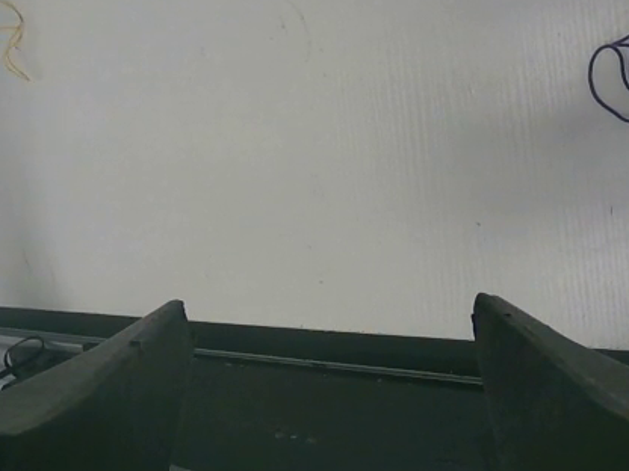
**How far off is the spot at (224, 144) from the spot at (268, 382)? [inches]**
Around 8.1 inches.

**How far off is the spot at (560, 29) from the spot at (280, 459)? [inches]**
Around 16.3 inches.

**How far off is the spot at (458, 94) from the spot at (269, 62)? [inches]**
Around 5.6 inches.

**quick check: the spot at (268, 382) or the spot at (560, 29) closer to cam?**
The spot at (560, 29).

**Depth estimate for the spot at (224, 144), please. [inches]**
Around 18.4 inches.

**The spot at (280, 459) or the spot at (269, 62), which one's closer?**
The spot at (269, 62).

